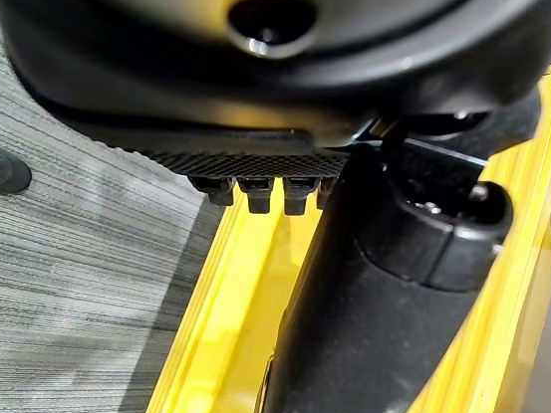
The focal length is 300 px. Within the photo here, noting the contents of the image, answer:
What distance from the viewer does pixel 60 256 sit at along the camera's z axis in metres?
0.521

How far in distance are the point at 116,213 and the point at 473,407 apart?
581 mm

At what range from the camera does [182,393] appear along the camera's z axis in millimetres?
448

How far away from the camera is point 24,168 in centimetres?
47.9

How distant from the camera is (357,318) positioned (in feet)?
0.194

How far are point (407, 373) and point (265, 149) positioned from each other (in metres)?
0.055

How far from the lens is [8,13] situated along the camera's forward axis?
0.137 ft

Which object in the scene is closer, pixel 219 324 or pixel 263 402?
pixel 263 402

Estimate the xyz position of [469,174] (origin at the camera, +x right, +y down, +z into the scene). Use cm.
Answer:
(3.8, -0.6, 6.0)

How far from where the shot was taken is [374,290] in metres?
0.057

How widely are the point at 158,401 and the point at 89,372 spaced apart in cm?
21.6

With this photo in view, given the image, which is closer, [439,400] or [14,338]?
[439,400]

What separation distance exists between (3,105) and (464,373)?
65.5 cm

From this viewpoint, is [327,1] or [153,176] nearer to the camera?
[327,1]

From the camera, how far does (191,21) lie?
4.3 cm

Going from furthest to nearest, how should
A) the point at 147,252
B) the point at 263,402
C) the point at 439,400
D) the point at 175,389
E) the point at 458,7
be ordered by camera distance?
the point at 147,252 > the point at 175,389 > the point at 439,400 > the point at 263,402 > the point at 458,7

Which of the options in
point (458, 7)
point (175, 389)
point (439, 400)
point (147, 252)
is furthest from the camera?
point (147, 252)

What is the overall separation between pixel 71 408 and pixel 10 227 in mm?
352

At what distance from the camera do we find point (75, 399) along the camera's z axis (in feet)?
1.812

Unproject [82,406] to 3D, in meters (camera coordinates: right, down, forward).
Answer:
(-0.369, 0.382, 0.561)

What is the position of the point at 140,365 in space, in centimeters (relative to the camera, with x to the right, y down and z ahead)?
(-28.3, 33.7, 62.4)

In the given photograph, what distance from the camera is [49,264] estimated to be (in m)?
0.513

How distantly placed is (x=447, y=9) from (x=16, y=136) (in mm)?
606
